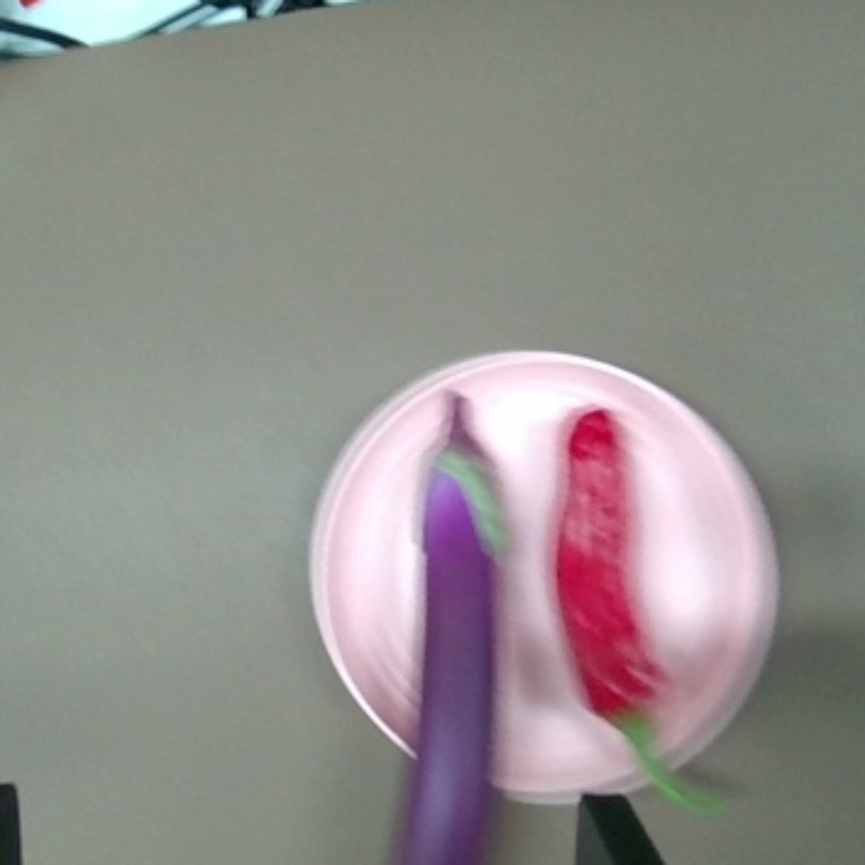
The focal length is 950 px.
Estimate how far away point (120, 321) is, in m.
0.491
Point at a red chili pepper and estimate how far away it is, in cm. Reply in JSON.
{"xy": [621, 673], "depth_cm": 40.1}
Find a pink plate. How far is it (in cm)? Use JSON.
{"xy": [702, 529], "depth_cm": 41.8}
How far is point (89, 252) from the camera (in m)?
0.495
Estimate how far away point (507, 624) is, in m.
0.445
